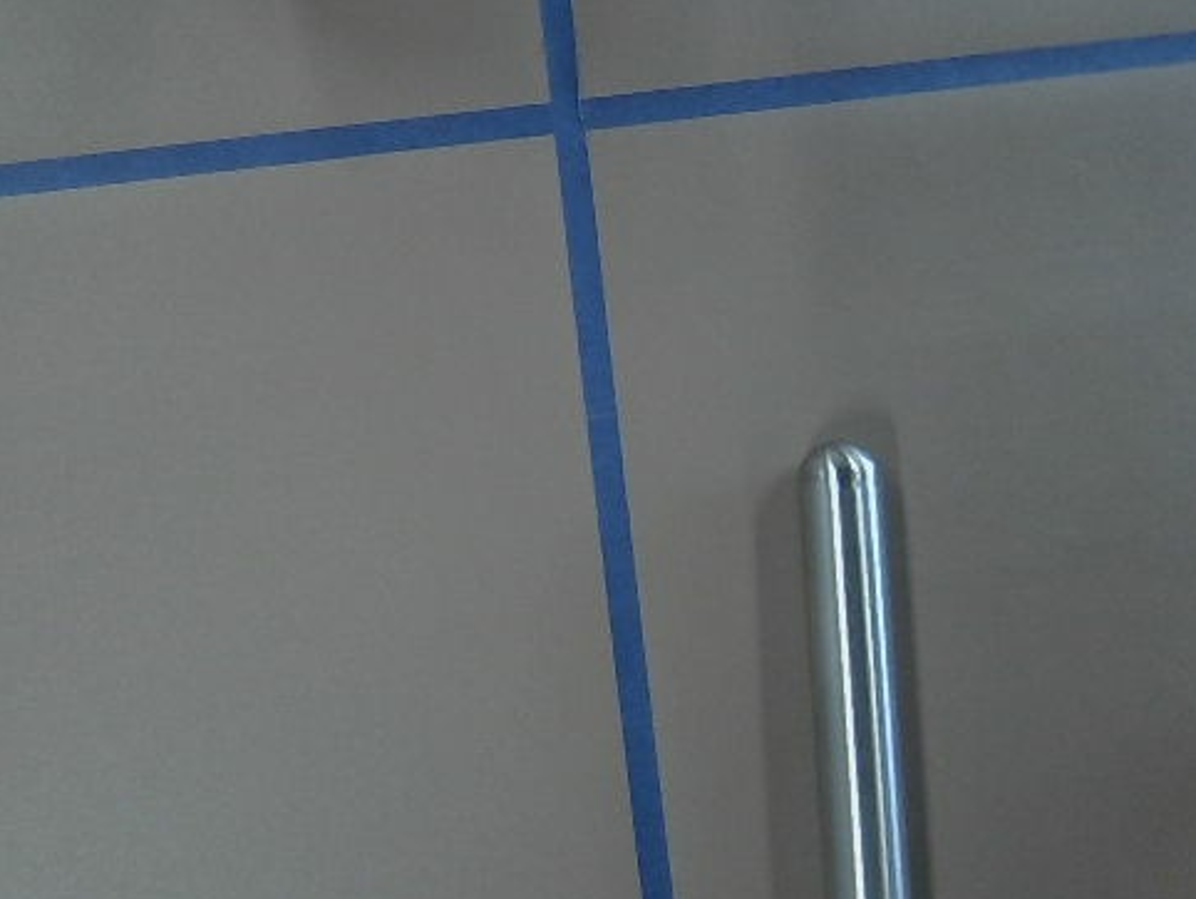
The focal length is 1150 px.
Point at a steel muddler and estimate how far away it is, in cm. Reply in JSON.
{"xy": [859, 731], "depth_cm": 35.1}
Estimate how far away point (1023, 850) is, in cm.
36.4
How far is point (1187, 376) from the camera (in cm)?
36.2
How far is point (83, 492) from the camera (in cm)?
35.6
